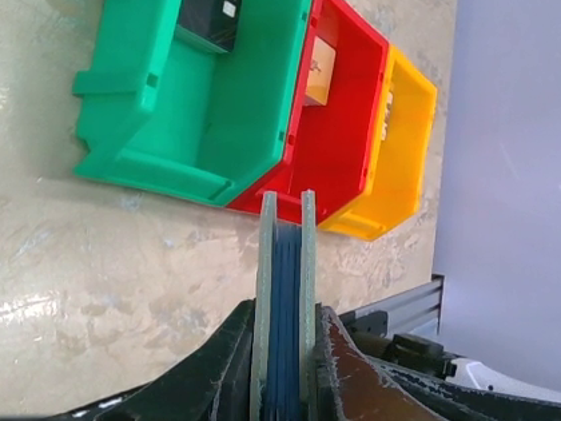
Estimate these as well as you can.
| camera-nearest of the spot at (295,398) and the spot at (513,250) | The spot at (295,398). |
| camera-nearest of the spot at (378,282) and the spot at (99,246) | The spot at (99,246). |
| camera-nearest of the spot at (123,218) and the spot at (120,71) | The spot at (120,71). |
